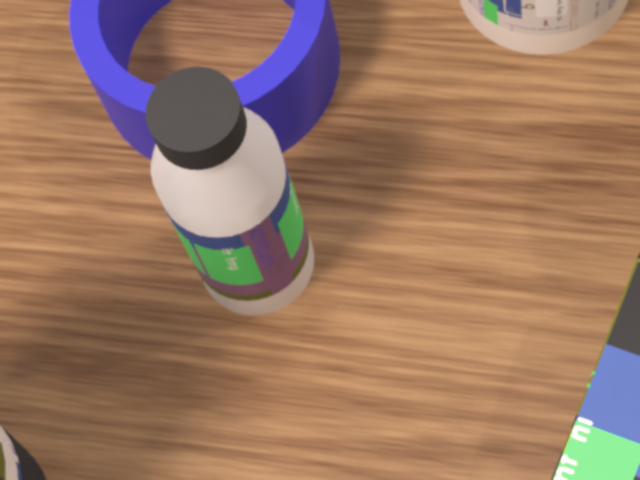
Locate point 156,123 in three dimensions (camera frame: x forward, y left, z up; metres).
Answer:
(0.506, 0.051, 0.036)

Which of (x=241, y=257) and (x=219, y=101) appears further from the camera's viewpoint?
(x=241, y=257)

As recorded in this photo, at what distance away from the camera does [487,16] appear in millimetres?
629

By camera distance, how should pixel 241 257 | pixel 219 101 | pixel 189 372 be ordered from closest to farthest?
1. pixel 219 101
2. pixel 241 257
3. pixel 189 372

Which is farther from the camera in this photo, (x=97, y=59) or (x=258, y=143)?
(x=97, y=59)

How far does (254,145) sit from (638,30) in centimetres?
19.3

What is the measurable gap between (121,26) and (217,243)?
139 millimetres

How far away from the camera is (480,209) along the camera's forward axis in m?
0.616

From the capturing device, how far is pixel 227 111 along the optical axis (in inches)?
19.85

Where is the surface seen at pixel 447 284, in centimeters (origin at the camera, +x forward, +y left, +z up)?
(60.6, -4.8, -1.7)

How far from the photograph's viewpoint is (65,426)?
0.603 metres

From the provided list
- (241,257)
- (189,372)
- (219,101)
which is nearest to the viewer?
(219,101)

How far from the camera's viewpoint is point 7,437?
0.557 metres

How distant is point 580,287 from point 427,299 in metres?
0.056

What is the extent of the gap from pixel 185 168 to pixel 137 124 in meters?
0.104

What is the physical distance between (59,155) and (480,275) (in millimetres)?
176

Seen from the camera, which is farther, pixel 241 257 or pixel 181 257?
pixel 181 257

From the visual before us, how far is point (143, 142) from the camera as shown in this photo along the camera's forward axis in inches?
24.68

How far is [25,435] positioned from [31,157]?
116mm

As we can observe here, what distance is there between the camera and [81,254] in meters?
0.630

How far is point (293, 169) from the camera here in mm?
633

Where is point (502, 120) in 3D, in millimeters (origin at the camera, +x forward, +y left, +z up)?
(630, -71, 46)

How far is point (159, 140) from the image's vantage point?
1.651 feet
